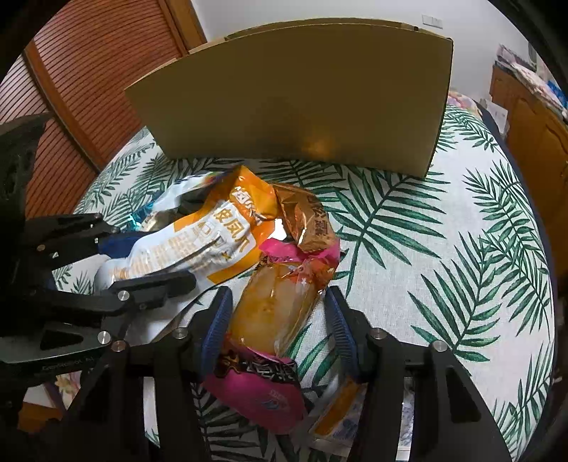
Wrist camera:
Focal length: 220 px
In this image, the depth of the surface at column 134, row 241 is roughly 13 cm.
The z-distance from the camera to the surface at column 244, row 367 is 9 cm.
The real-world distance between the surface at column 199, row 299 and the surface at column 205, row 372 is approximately 8 cm.
